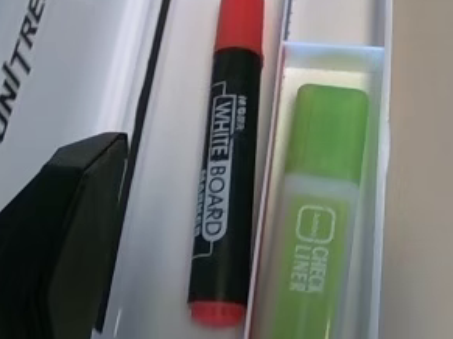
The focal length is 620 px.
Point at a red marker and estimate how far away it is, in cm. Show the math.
Location: (223, 226)
Opposite edges: (205, 151), (254, 156)
Size in pixels = sqrt((254 - 205)^2 + (156 - 151)^2) = 49 px
Actual size ≈ 1.6 cm
Distance = focal length * actual size / size in pixels = 620 * 1.6 / 49 = 20.2 cm
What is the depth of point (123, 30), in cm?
21.7
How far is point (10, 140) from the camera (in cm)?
16.6
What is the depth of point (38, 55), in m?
0.18
